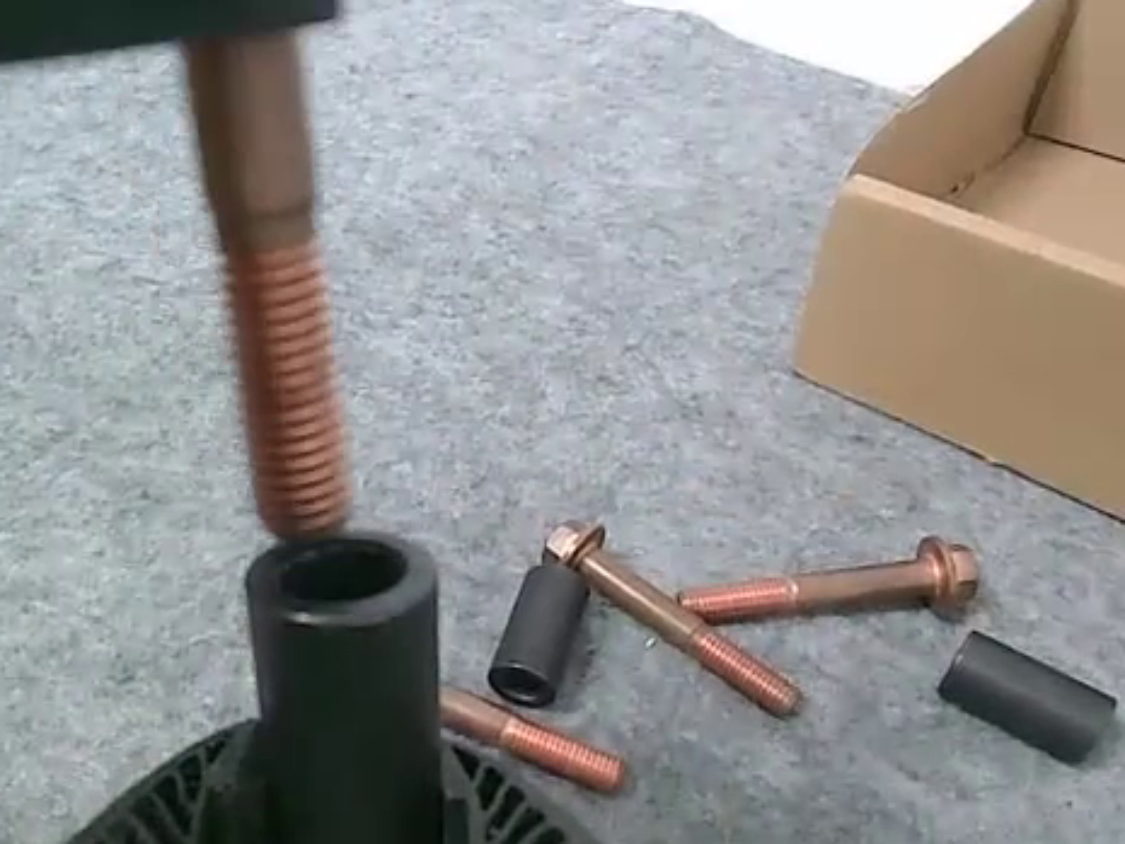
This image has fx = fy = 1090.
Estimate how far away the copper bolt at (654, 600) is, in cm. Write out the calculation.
Real span ≈ 7.5 cm
Edges: (556, 528), (798, 706)
Span in the image = √((798 − 556)² + (706 − 528)²) = 300 px
Depth = focal length × real span ÷ span in the image = 1090 × 7.5 ÷ 300 = 27.2 cm
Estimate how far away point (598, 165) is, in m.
0.431
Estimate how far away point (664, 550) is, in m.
0.307
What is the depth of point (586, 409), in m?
0.344
